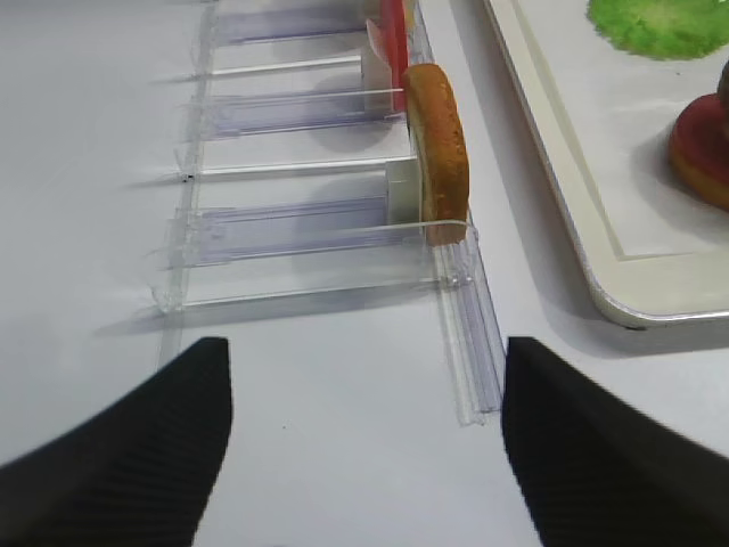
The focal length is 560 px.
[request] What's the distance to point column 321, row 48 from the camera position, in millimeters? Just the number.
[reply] 447
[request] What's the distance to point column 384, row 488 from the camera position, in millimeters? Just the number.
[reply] 256
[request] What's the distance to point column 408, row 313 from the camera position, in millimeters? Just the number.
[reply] 308
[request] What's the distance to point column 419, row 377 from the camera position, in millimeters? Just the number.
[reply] 285
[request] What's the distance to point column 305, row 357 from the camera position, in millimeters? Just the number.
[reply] 296
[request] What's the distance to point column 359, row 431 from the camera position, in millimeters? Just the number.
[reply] 272
